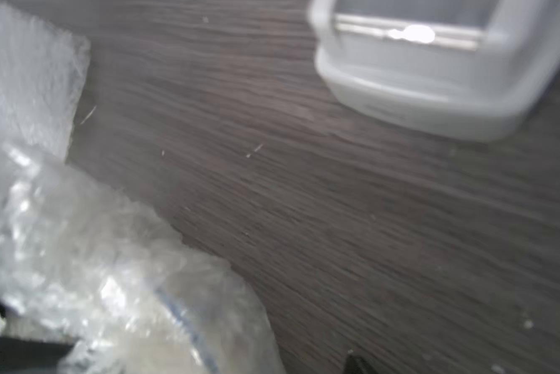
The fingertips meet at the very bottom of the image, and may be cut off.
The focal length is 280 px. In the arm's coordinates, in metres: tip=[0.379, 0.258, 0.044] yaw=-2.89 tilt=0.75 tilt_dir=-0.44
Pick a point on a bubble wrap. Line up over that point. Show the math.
Bubble wrap: at (24, 61)
Going straight down, the gripper lands at: (286, 341)
Error right in the picture ~ -0.230 m
Error up in the picture ~ 0.160 m
Picture right, in the arm's axes = (cos(yaw), sin(yaw)) = (cos(-2.89), sin(-2.89)) = (-0.969, -0.249)
Picture up, in the arm's axes = (-sin(yaw), cos(yaw)) = (0.249, -0.969)
Move = error right * picture right + error up * picture up = -0.230 * (-0.969, -0.249) + 0.160 * (0.249, -0.969) = (0.263, -0.098) m
Goal = tip + move = (0.379, 0.258) + (0.263, -0.098) = (0.642, 0.160) m
Length of the move = sqrt(0.263**2 + (-0.098)**2) = 0.281 m
Lined up before the move (within 0.02 m)? 0.281 >= 0.02, so no
